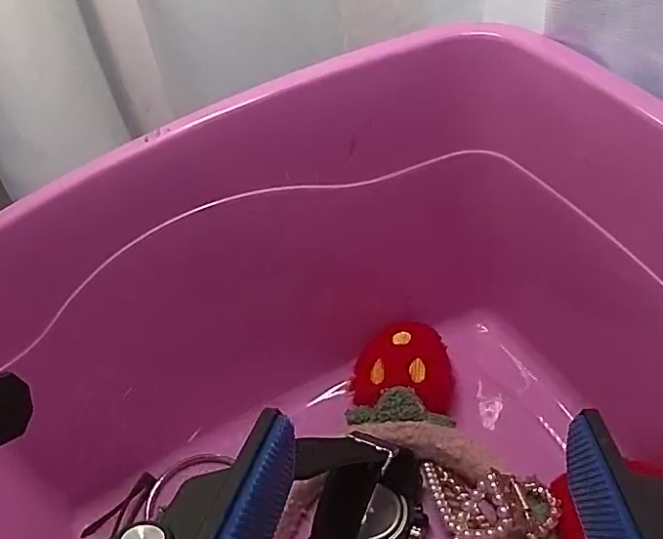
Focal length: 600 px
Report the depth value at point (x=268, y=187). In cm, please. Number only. 27.6
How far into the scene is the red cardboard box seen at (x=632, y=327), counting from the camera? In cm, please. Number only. Not in view
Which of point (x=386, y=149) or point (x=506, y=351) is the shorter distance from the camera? point (x=386, y=149)
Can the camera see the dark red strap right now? No
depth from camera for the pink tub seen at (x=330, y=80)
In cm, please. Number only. 25.6
